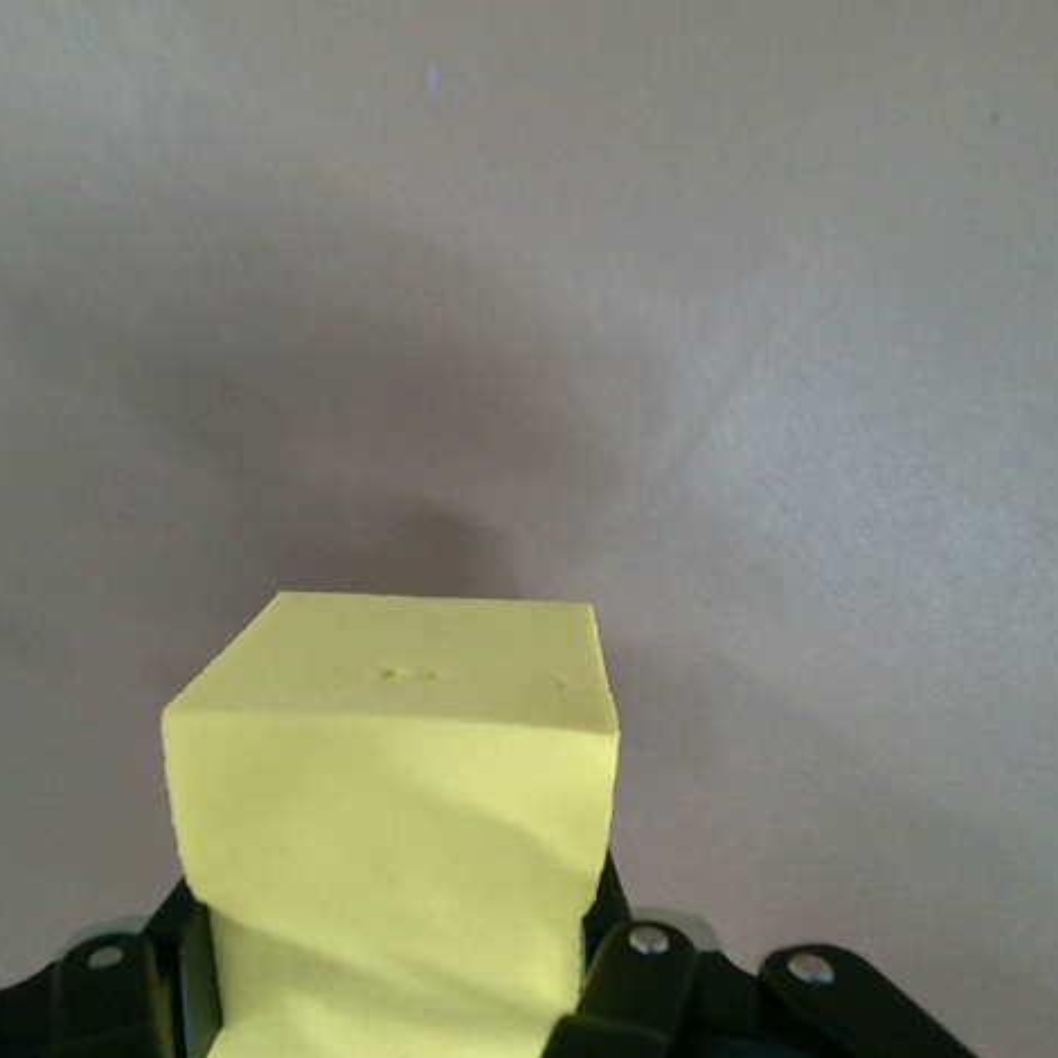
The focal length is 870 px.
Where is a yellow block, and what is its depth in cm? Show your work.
Pixel: (392, 764)
Opposite edges: (178, 836), (606, 836)
Apparent size = 606 - 178 = 428 px
True size ≈ 5.9 cm
Depth = focal length · true size / apparent size = 870 · 5.9 / 428 = 12.0 cm
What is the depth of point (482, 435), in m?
0.226
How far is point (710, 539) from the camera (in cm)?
22.4
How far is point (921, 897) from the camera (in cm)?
23.4
